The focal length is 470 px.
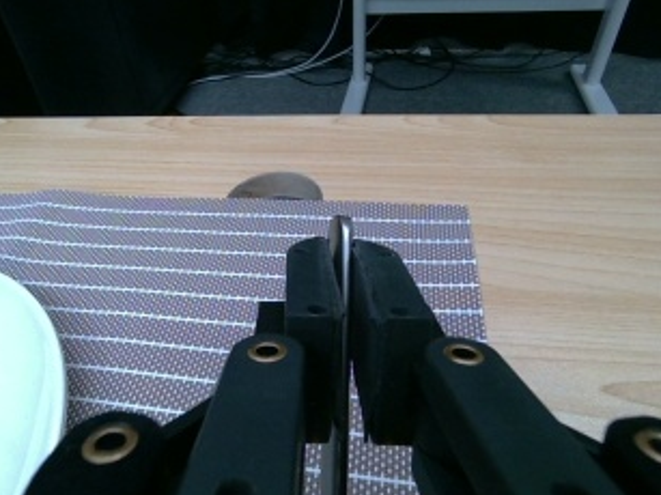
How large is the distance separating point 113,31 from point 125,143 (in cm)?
115.0

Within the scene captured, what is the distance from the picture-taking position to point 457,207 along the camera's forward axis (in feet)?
0.736

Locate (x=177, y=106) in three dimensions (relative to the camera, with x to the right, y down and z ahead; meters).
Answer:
(-0.539, -0.497, 1.611)

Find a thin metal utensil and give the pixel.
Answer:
(341, 242)

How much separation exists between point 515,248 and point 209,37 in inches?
73.87

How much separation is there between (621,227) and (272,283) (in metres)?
0.153

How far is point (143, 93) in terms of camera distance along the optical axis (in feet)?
4.397

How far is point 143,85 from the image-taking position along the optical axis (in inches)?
52.62

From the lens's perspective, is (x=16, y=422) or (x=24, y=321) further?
(x=24, y=321)

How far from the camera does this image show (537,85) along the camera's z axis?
1.548m

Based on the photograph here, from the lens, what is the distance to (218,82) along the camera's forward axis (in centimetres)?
171.6

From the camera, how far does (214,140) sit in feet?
0.920

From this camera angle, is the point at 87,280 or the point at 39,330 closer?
the point at 39,330

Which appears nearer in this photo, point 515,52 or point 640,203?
point 640,203

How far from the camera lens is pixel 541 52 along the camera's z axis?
1.707 meters

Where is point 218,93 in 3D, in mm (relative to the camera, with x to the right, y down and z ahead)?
(-403, -552, 1652)

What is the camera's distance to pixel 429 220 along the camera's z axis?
219 mm

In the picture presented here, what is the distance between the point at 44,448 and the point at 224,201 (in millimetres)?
144
